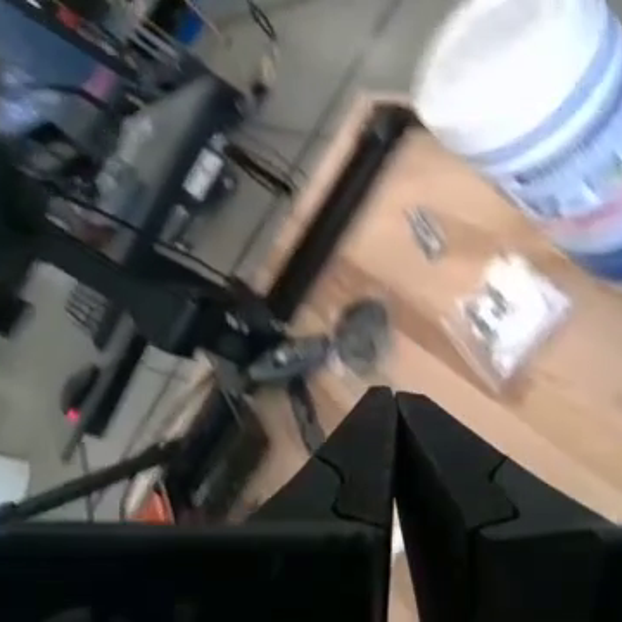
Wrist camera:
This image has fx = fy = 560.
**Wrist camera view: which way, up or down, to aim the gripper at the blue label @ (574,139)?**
up

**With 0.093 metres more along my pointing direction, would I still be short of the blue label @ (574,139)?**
yep

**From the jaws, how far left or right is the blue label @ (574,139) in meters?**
right by 0.109 metres

